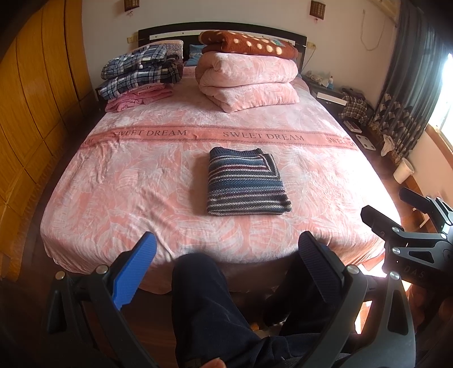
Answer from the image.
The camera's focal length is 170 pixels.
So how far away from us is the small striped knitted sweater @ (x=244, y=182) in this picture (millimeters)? Roughly 589 millimeters
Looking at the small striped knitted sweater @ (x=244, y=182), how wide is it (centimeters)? Roughly 26.3 centimeters
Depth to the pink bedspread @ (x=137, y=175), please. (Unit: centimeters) Roughly 61.9 centimeters
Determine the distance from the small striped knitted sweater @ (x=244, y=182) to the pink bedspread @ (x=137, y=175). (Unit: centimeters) Roughly 41.2 centimeters
